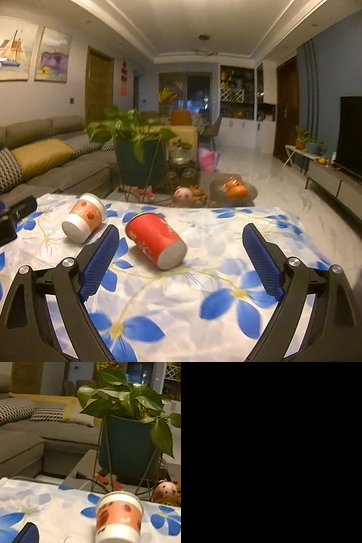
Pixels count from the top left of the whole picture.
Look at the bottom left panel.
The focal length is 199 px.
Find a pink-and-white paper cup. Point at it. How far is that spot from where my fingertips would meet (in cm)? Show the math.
Where the fingertips would meet: at (115, 522), depth: about 13.1 cm
Pink-and-white paper cup: at (118, 527), depth: about 22.6 cm
Ahead = object depth - fingertip depth = 22.6 - 13.1 = 9.5 cm
Right of the fingertips: about 0.4 cm
Down from the fingertips: about 3.1 cm
Total distance = sqrt(ahead^2 + right^2 + down^2) = sqrt(9.5^2 + 0.4^2 + 3.1^2) = 10.0 cm
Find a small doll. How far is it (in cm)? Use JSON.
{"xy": [166, 489], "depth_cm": 61.8}
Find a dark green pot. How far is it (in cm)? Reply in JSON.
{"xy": [134, 439], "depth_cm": 47.2}
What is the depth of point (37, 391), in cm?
304.4
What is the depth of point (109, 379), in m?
0.43
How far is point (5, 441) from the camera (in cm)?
112.9
